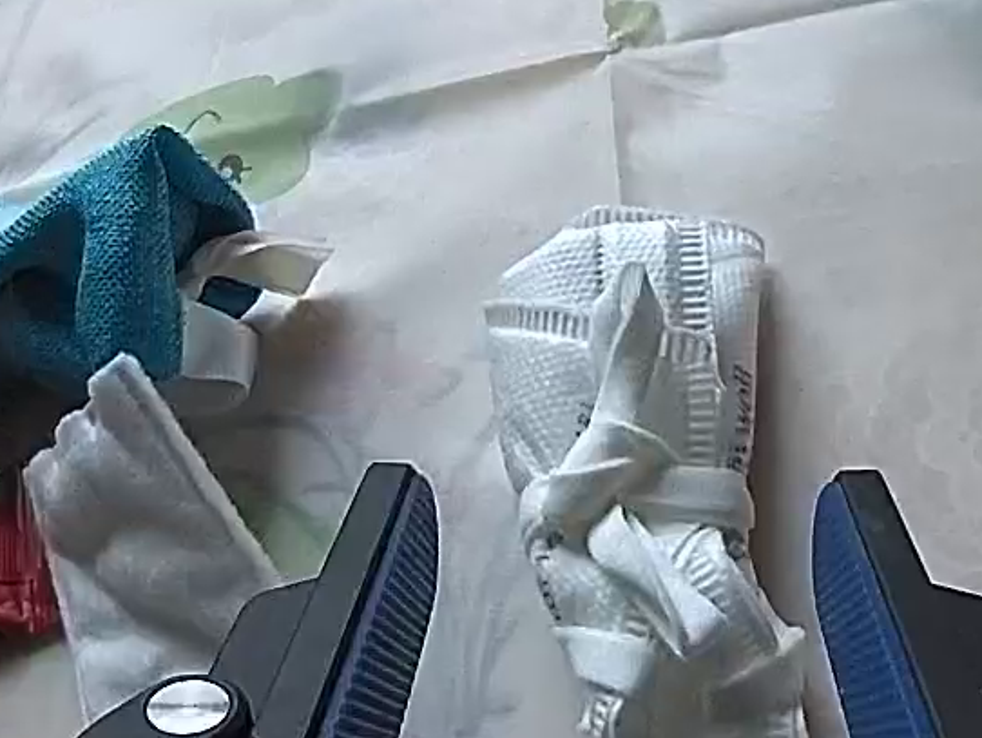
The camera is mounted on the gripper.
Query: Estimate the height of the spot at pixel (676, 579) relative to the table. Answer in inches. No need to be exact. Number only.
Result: 1
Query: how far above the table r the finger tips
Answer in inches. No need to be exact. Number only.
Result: 1
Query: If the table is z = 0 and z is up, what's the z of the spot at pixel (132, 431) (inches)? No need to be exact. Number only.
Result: 1
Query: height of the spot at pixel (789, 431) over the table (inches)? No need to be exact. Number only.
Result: 0
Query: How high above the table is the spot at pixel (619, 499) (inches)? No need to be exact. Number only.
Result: 1
